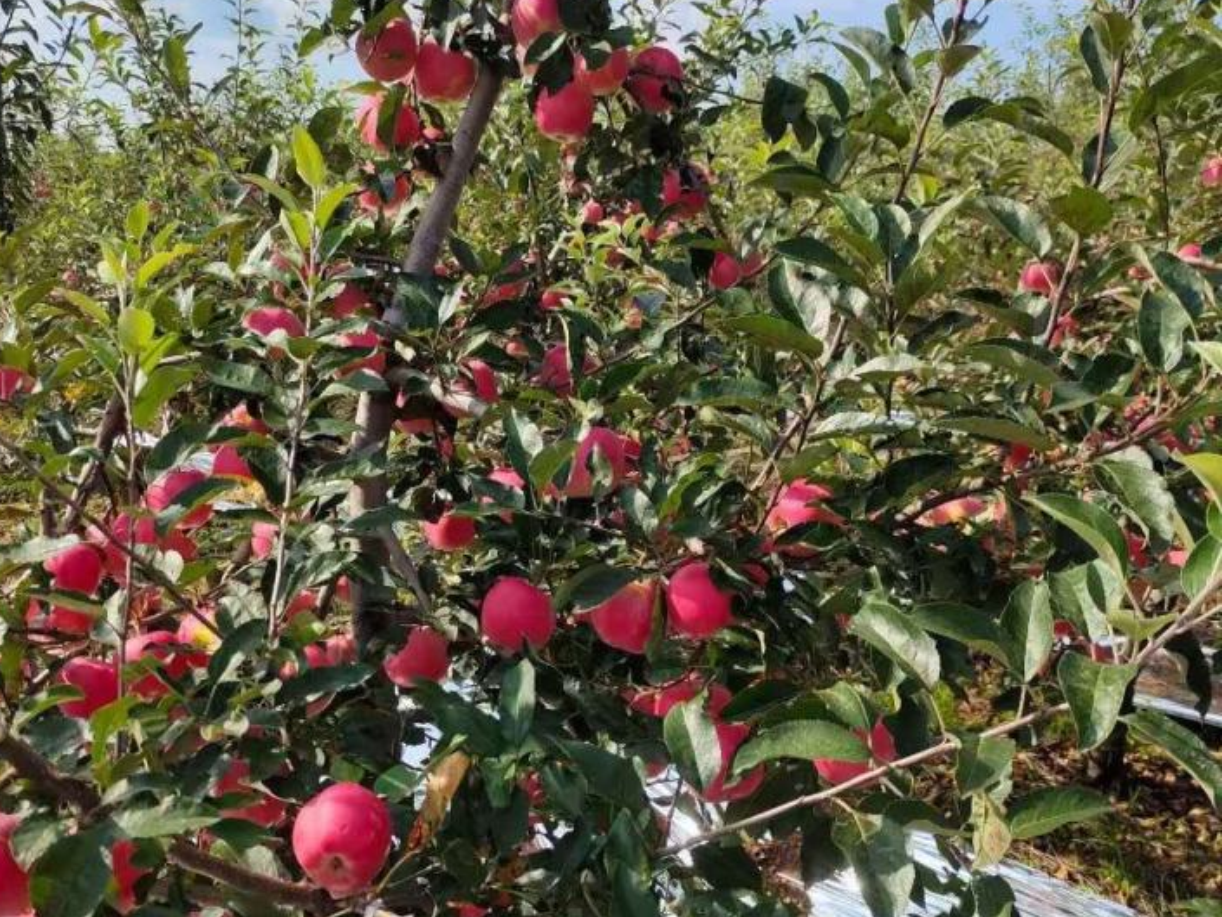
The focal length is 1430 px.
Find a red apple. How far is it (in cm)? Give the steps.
Pixel: (342, 838)
Opposite edges: (333, 893), (352, 780)
Span in the image = sqrt((352 - 333)^2 + (893 - 780)^2) = 115 px
True span: about 7.8 cm
Distance = focal length * true span / span in the image = 1430 * 7.8 / 115 = 97.0 cm
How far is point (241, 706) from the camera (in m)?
1.047
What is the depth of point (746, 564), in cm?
121.1
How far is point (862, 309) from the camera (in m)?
1.155
